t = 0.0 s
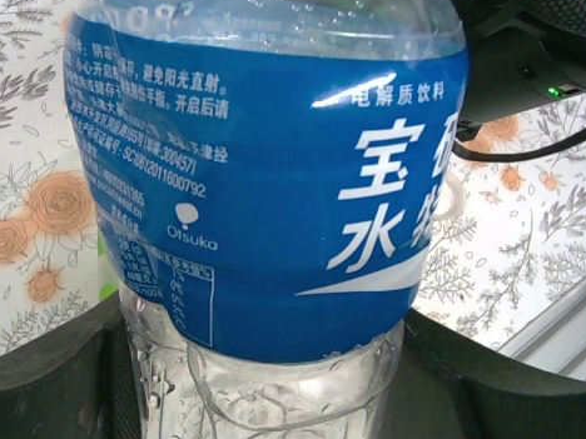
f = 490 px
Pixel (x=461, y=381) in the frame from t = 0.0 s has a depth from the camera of 75 mm.
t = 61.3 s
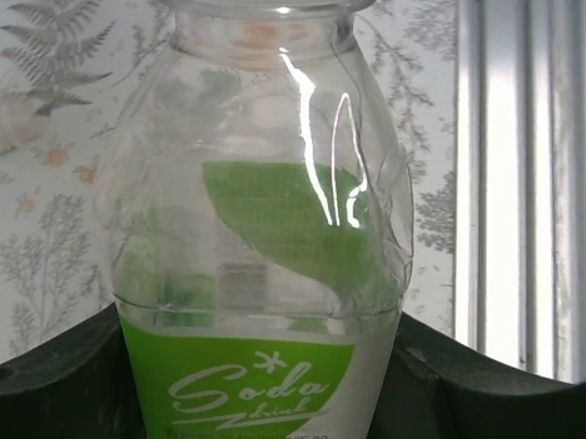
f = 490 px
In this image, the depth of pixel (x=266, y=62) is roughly 72 mm.
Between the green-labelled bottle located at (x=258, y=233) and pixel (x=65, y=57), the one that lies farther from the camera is pixel (x=65, y=57).
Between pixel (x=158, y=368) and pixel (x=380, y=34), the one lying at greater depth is pixel (x=380, y=34).
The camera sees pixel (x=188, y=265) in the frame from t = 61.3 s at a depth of 78 mm.
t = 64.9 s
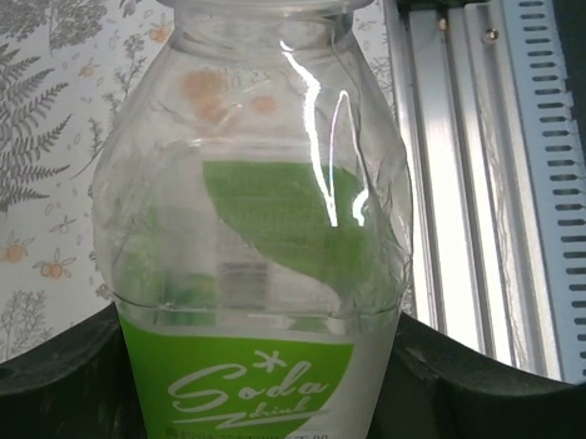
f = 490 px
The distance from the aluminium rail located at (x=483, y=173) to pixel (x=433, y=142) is 42 mm.
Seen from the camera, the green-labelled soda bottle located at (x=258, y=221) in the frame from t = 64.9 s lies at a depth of 74 mm.
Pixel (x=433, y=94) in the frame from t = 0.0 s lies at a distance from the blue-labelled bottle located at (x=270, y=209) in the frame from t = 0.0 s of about 25 mm.
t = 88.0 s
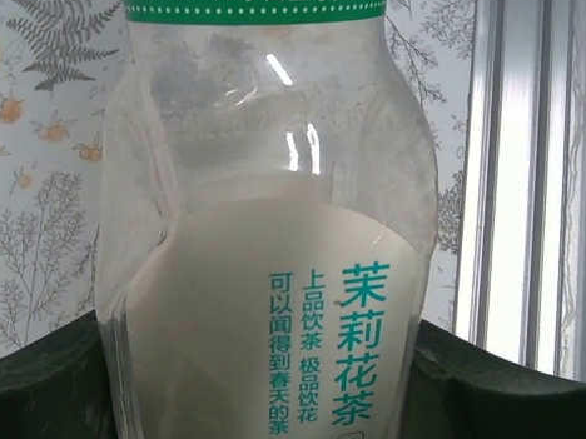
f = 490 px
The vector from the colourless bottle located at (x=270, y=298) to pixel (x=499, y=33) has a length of 335 mm.
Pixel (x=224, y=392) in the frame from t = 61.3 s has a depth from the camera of 85 mm.
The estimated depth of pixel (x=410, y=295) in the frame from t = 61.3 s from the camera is 324 mm.
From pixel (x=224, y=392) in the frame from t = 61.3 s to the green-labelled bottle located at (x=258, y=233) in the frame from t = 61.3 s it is 30 mm.
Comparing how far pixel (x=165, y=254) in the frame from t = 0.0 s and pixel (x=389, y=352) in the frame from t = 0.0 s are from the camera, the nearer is pixel (x=165, y=254) in the frame from t = 0.0 s.
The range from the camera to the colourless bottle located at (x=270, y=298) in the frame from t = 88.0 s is 66 mm.
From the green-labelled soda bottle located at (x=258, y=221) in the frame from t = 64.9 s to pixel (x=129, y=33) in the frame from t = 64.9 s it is 380 mm.
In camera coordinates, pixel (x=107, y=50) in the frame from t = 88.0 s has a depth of 358 mm.
